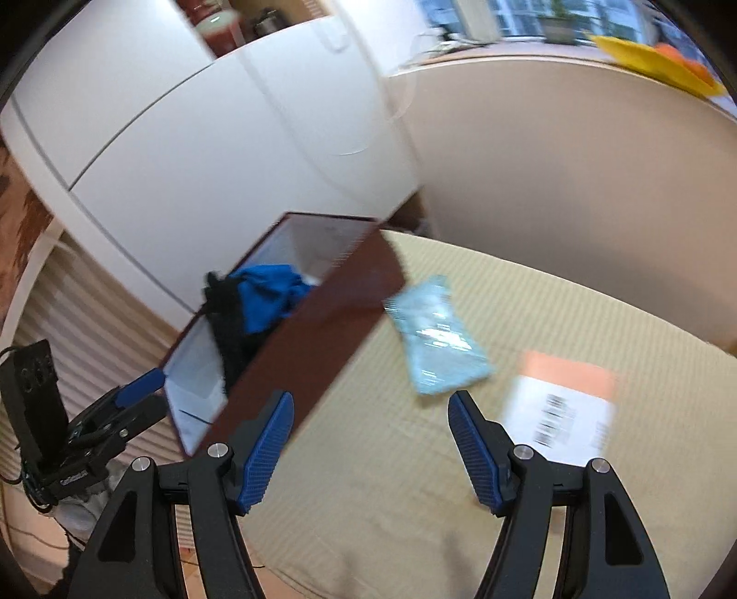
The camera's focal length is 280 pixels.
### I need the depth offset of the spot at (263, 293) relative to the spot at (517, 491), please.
249 mm.

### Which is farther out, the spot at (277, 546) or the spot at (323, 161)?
The spot at (323, 161).

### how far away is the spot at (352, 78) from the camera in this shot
425 mm.

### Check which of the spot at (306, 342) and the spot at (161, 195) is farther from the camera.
The spot at (161, 195).

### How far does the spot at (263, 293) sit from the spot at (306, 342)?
95 mm.

